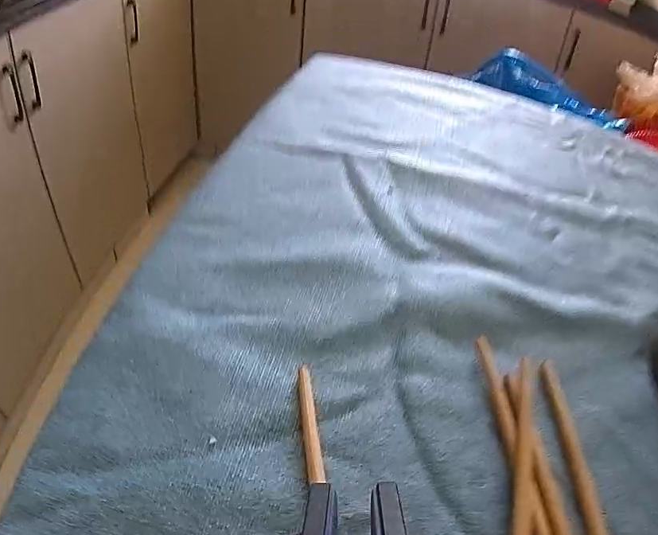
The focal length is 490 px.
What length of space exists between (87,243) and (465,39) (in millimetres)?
1152

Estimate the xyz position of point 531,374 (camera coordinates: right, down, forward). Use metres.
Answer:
(0.100, 0.050, 0.224)

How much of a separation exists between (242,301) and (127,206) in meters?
1.211

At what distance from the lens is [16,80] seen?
745 millimetres

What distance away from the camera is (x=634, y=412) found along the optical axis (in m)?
0.214

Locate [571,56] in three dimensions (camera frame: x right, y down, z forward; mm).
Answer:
(673, -646, 1202)

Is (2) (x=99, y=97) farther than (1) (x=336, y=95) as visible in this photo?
Yes

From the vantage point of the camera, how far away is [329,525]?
3.77 inches

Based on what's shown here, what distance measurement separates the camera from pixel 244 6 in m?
1.327

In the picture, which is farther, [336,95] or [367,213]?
[336,95]

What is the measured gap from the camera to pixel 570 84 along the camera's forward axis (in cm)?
125.5

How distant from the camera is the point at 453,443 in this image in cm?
19.5

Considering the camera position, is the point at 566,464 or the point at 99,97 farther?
the point at 99,97

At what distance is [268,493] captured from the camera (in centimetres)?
17.2

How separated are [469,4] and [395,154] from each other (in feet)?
3.646

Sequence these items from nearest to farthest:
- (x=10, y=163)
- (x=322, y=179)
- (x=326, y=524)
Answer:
(x=326, y=524) → (x=322, y=179) → (x=10, y=163)

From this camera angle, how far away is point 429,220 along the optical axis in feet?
1.017

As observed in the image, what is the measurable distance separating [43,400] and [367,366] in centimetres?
104.8

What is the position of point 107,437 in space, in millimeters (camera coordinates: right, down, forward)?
(-95, 67, 182)

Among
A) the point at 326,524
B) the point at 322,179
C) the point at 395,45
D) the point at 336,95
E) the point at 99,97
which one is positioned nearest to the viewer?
the point at 326,524

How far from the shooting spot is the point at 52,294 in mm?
1019

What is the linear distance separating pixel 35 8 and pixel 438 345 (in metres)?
0.975

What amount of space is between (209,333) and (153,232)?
1297mm
